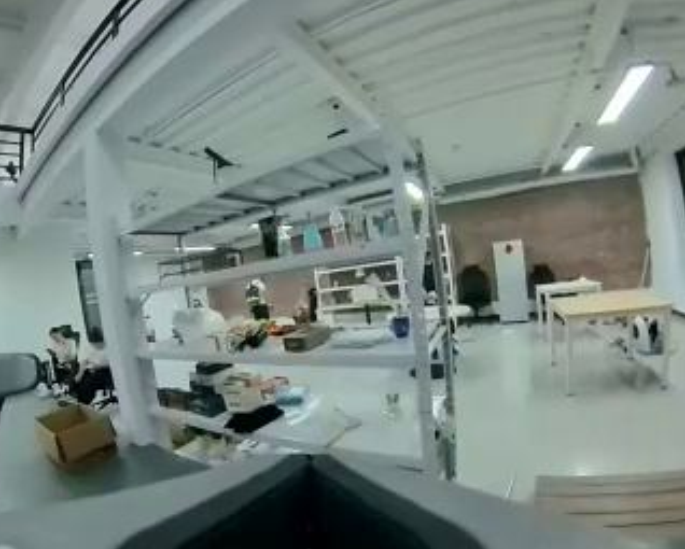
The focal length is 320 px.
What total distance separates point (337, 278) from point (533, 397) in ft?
14.658

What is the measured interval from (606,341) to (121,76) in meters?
5.719

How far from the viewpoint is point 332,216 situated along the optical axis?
1.553 metres

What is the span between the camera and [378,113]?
9.238ft

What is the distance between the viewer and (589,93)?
266.2cm

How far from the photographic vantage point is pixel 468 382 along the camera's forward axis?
3304 mm

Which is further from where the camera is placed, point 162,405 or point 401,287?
point 401,287

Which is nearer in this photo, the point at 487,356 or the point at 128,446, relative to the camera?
the point at 128,446

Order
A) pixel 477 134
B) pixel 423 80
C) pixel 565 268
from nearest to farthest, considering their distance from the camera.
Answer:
1. pixel 423 80
2. pixel 477 134
3. pixel 565 268

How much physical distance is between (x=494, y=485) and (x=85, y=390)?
164.83 inches

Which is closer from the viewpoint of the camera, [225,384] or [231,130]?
[225,384]

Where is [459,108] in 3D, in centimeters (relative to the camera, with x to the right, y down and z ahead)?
(122.4, -171.0, 313.3)

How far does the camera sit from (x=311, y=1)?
1.298 metres

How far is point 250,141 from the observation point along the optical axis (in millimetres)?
3189

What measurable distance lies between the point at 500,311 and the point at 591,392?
3229 millimetres

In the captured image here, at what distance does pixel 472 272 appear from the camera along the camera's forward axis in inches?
231.56

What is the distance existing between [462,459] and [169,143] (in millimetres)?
3657

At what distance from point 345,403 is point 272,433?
46.4cm

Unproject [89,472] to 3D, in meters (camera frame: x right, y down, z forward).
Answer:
(-1.581, 1.246, 1.500)

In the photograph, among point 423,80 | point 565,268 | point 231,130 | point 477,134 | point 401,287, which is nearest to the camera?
point 423,80

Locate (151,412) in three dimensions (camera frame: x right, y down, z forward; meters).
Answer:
(-1.299, 0.943, 1.906)

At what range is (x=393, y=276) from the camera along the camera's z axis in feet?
21.405

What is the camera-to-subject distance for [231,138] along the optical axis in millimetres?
3041
